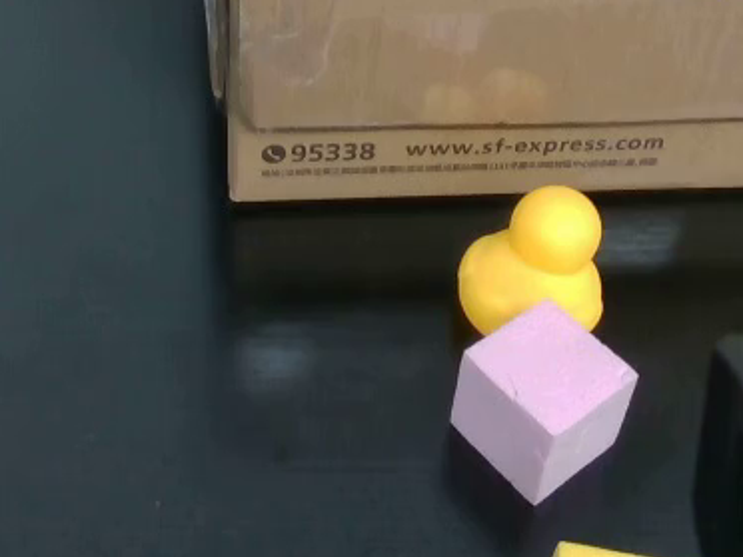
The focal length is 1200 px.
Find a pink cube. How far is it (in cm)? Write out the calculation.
Position in the image: (544, 392)
Edges: (484, 339), (599, 454)
Size in the image = sqrt((599 - 484)^2 + (454 - 339)^2) = 163 px
Actual size: about 4.8 cm
Distance from the camera = focal length * actual size / size in the image = 1200 * 4.8 / 163 = 35.3 cm
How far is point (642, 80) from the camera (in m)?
0.420
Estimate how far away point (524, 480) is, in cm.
35.5
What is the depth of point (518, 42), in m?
0.401
